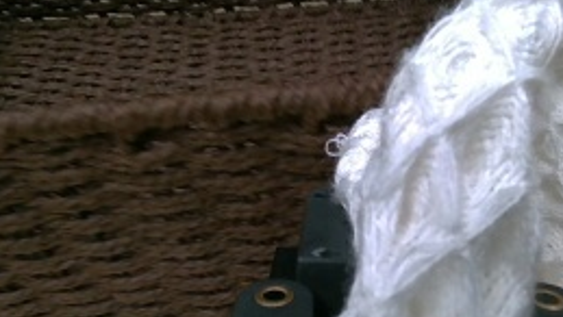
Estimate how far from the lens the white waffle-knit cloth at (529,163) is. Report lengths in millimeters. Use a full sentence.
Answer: The distance from the camera to the white waffle-knit cloth at (529,163) is 57 mm.
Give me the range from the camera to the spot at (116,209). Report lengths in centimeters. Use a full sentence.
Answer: The spot at (116,209) lies at roughly 15.7 cm from the camera.
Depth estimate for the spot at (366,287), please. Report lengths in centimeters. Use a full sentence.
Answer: From the lens, the spot at (366,287) is about 6.0 cm away.
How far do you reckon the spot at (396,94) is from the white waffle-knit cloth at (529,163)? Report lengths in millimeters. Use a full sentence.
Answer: Measured point to point, the spot at (396,94) and the white waffle-knit cloth at (529,163) are 20 mm apart.
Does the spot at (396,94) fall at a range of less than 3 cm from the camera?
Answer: no
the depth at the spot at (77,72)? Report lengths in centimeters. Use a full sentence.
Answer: Seen from the camera, the spot at (77,72) lies at a depth of 34.9 cm.
